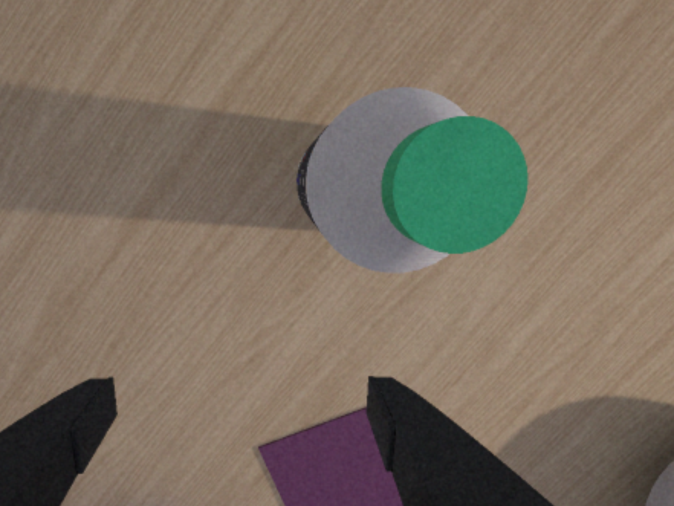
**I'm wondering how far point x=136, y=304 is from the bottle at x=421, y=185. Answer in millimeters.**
Roughly 236 mm.

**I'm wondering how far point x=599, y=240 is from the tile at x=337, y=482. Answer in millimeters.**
Roughly 231 mm.

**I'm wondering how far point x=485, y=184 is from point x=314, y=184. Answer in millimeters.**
Roughly 63 mm.

